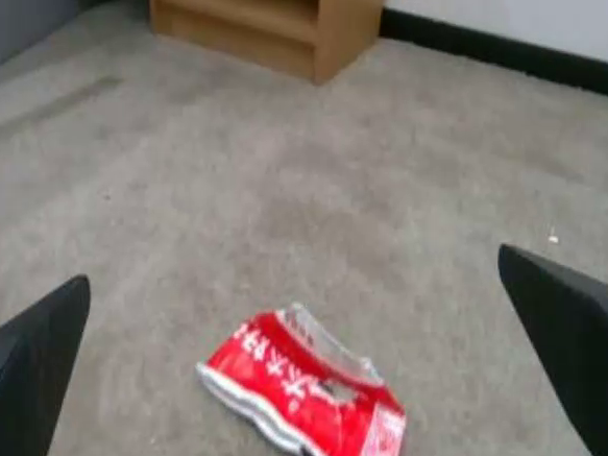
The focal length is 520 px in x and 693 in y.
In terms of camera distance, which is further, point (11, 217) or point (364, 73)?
point (364, 73)

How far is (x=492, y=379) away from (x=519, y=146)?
0.440 meters

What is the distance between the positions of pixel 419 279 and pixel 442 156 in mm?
262

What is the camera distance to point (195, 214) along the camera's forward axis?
23.50 inches

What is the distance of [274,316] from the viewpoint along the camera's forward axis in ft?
1.386

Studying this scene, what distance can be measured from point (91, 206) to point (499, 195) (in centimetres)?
52.0

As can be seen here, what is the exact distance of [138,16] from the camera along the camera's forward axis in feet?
3.704

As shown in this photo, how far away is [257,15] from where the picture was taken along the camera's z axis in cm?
95.3

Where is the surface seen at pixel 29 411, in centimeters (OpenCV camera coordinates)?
(-5.3, 2.6, 9.4)

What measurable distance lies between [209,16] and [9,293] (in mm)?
644

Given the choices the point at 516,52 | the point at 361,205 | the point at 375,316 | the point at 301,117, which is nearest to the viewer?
the point at 375,316

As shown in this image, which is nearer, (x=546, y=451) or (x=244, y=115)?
(x=546, y=451)

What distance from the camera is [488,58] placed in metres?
1.087

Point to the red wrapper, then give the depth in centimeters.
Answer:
[304,412], 40.2 centimeters

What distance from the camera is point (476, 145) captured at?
0.810 metres

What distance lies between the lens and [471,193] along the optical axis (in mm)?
702

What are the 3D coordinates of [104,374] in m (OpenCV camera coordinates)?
(-0.167, 0.092, 0.417)

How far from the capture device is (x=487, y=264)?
23.22 inches
